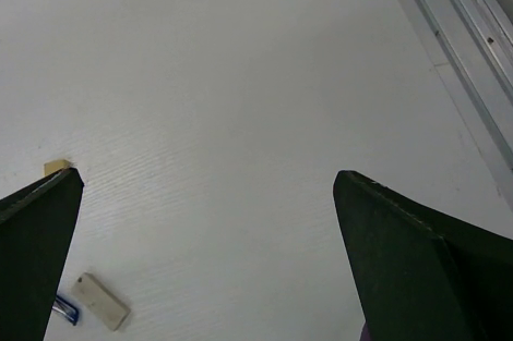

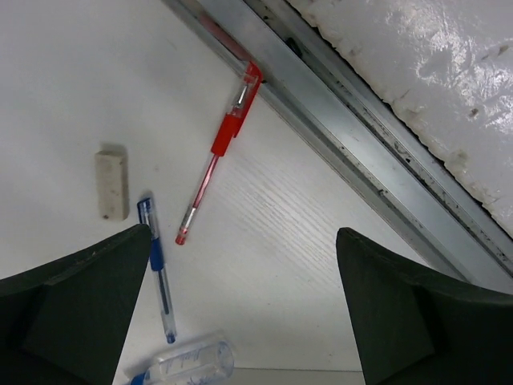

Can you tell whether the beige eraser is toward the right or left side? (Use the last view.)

Left.

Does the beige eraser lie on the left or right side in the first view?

Left.

